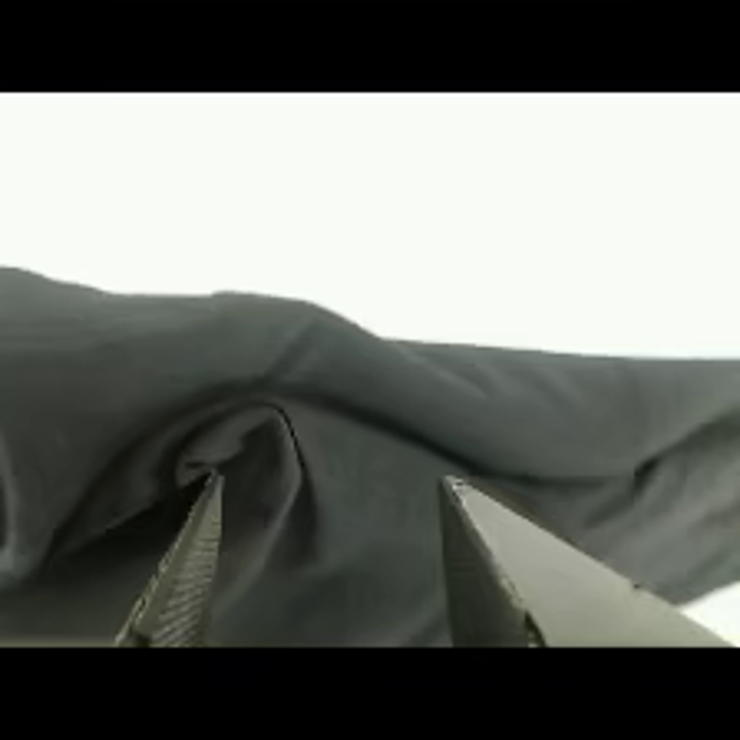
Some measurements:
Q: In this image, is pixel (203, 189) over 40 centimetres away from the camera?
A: Nope
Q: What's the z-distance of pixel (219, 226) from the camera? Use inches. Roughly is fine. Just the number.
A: 8
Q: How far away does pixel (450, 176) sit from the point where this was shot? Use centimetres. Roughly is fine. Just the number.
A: 24
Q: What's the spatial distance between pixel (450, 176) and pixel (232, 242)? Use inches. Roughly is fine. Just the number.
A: 3
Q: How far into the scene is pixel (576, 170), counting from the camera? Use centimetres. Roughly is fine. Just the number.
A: 28
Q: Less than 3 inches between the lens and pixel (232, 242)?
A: Nope
